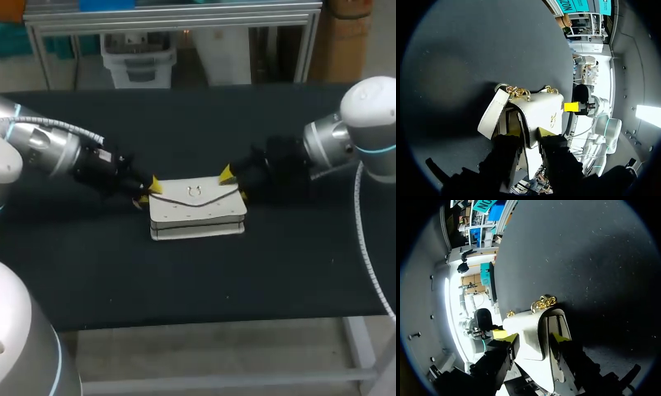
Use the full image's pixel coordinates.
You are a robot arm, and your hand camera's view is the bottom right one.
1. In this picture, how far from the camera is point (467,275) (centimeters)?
It's roughly 244.8cm from the lens.
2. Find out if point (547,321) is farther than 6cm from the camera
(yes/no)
yes
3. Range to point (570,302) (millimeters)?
Somewhere near 99mm.
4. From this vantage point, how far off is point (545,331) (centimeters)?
I'd say 10.1cm.
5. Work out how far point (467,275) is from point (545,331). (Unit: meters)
Estimated: 3.628m.
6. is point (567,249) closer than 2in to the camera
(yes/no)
no
